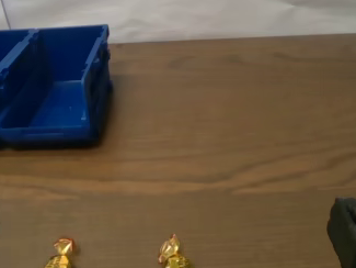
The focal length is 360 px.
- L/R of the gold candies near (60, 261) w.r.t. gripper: Left
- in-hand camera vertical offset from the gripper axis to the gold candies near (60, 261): Down by 15 cm
